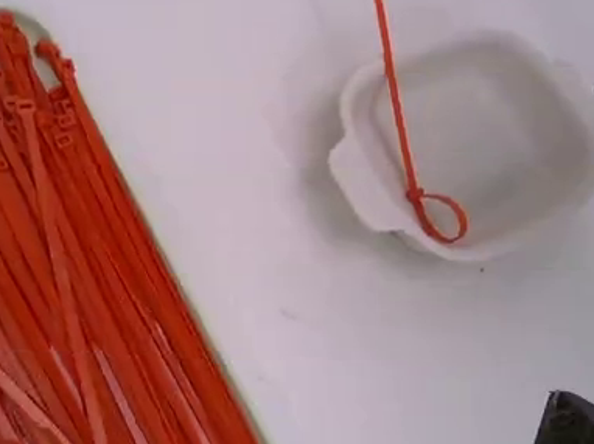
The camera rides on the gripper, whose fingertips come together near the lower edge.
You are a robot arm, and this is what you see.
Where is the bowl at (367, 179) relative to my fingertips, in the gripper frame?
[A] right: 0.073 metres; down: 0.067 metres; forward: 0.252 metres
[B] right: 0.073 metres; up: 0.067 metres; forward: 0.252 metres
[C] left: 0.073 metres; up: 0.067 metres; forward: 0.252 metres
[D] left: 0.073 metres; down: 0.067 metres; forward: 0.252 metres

A

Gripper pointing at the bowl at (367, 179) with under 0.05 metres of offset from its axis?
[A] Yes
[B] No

B

